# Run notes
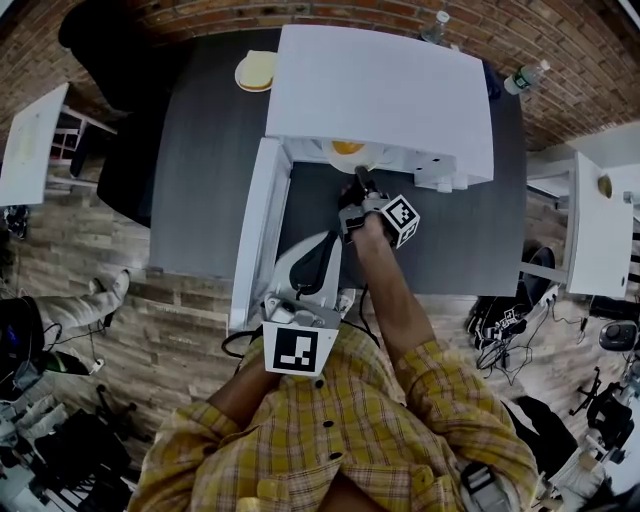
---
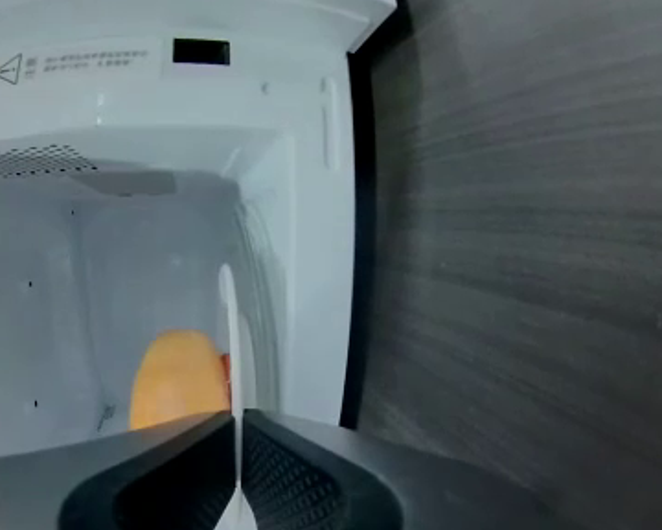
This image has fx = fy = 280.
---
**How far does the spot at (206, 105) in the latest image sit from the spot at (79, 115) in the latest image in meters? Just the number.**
0.051

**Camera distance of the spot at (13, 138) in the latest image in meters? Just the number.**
0.057

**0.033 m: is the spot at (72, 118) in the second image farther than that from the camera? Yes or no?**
yes

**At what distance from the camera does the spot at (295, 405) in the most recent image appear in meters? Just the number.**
0.136

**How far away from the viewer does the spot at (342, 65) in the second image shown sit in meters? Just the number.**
0.120

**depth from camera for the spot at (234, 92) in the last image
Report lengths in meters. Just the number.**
0.099

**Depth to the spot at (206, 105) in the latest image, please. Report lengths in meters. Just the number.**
0.094

